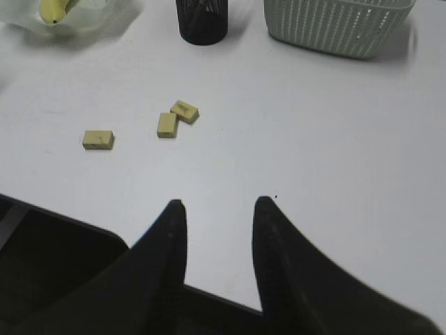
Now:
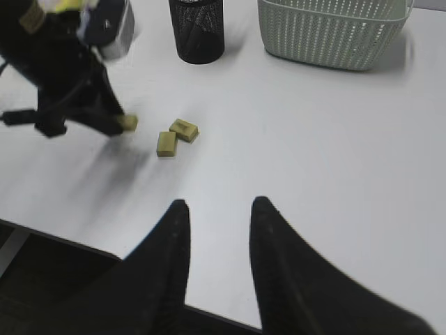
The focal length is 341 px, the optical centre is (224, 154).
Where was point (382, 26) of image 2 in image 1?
[387, 14]
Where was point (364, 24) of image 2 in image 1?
[369, 10]
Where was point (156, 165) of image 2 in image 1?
[156, 146]
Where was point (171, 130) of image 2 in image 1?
[171, 111]
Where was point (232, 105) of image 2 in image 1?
[233, 88]
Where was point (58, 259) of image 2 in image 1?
[55, 236]
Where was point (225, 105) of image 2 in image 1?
[226, 88]
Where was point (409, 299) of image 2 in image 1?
[399, 284]
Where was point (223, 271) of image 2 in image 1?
[219, 251]
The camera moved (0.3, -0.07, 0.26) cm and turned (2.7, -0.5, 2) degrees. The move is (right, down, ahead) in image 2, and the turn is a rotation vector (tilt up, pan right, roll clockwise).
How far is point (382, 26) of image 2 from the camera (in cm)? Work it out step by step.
Same point in image 1: (387, 14)
Lens distortion: small
Corrected for the turn = (387, 14) rotated by (-2.7, 0.5, -2) degrees = (383, 26)
Parallax in x = 383 - 382 = 1 px, too small to triangulate
Depth by eye ≈ 41.1 cm
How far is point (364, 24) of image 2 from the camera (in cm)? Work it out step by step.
Same point in image 1: (369, 10)
Lens distortion: small
Corrected for the turn = (369, 10) rotated by (-2.7, 0.5, -2) degrees = (365, 23)
Parallax in x = 365 - 364 = 1 px, too small to triangulate
Depth by eye ≈ 41.2 cm
